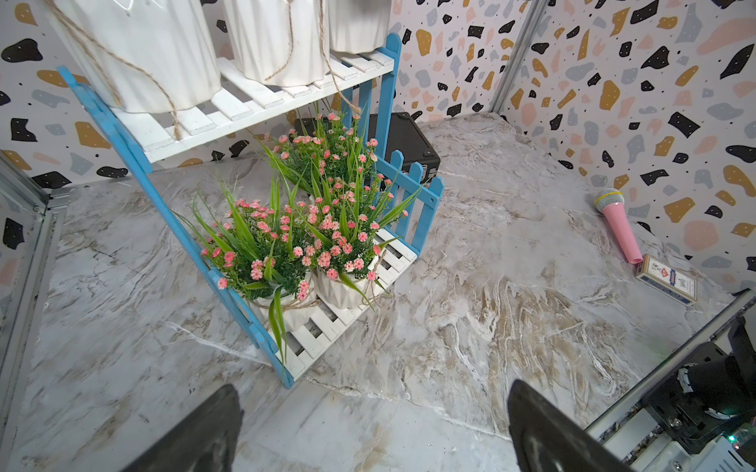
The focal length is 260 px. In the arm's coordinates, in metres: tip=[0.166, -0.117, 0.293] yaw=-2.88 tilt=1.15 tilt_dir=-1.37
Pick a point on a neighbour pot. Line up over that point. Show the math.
Neighbour pot: pixel (156, 33)
Going straight down, the gripper lands at: (342, 447)
Offset right in the picture ≈ -0.146 m
Offset up in the picture ≈ 0.187 m
Picture right, in the arm's axes = (cos(yaw), sin(yaw)) = (cos(-2.88), sin(-2.88)) = (-0.966, -0.259)
Picture up, in the arm's axes = (-sin(yaw), cos(yaw)) = (0.259, -0.966)
Move = offset right × picture right + offset up × picture up = -0.146 × (-0.966, -0.259) + 0.187 × (0.259, -0.966) = (0.189, -0.143) m
New position = tip + move = (0.166, -0.117) + (0.189, -0.143) = (0.355, -0.260) m
Length of the move = √(0.189² + (-0.143)²) = 0.237 m
Already lined up (within 0.02 m)? 0.237 ≥ 0.02, so no
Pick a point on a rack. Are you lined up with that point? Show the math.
Rack: pixel (143, 141)
Going straight down, the gripper lands at: (342, 447)
Offset right in the picture ≈ -0.157 m
Offset up in the picture ≈ 0.145 m
Picture right, in the arm's axes = (cos(yaw), sin(yaw)) = (cos(-2.88), sin(-2.88)) = (-0.966, -0.259)
Picture up, in the arm's axes = (-sin(yaw), cos(yaw)) = (0.259, -0.966)
Move = offset right × picture right + offset up × picture up = -0.157 × (-0.966, -0.259) + 0.145 × (0.259, -0.966) = (0.189, -0.099) m
New position = tip + move = (0.166, -0.117) + (0.189, -0.099) = (0.355, -0.216) m
Length of the move = √(0.189² + (-0.099)²) = 0.213 m
Lined up (within 0.02 m)? 0.213 ≥ 0.02, so no
